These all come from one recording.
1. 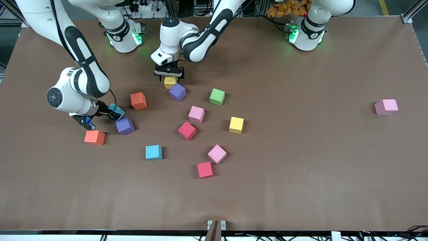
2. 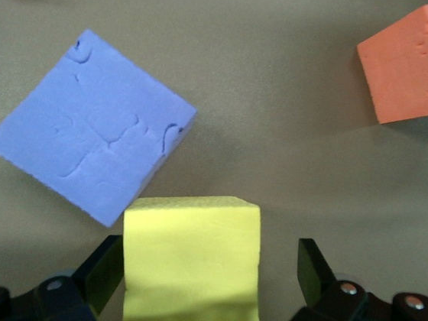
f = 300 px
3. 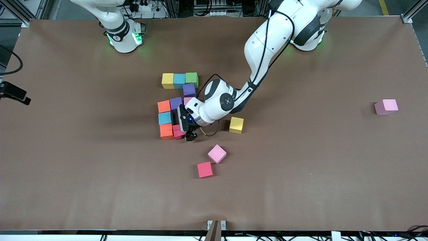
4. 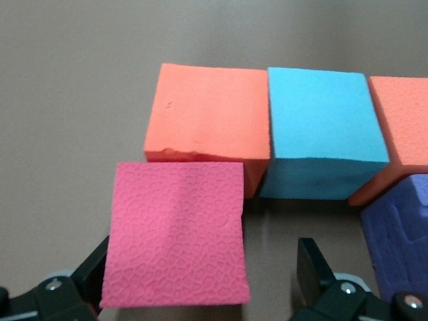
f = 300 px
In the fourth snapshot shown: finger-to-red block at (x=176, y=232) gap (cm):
5.0
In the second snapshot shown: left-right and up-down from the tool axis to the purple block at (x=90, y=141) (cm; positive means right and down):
(-4.6, -6.6)
